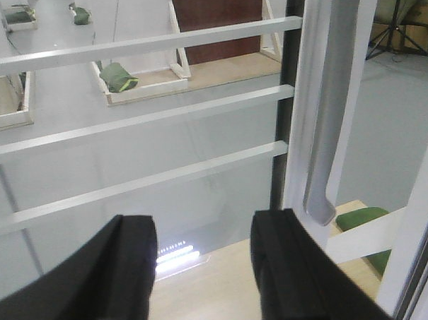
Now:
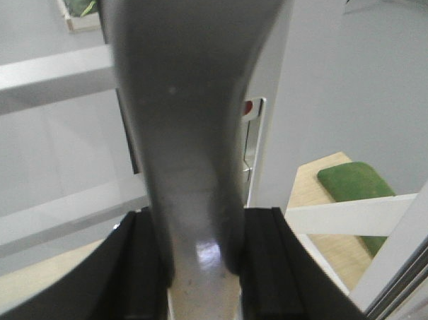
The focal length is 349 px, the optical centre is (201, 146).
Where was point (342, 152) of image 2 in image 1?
[358, 199]
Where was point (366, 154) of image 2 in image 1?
[382, 201]
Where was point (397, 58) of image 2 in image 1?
[405, 119]
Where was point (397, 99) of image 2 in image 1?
[407, 153]
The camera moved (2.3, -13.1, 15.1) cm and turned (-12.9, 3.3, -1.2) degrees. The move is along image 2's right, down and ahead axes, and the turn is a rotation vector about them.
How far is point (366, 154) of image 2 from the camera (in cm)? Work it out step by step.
Same point in image 1: (382, 201)
Lens distortion: small
Without the rotation = (382, 201) rotated by (12.9, -3.3, 1.2) degrees = (355, 125)
Shift in y = 125 - 154 = -29 px
Pixels from centre = 125 - 146 = -21 px
Depth = (focal length × move down - pixels from centre × move ahead) / shift = (349 × (-13.1) - (-21) × 15.1) / (-29) = (-4571.9 - (-317.1)) / (-29) = -4254.8 / (-29) = 146.7 cm
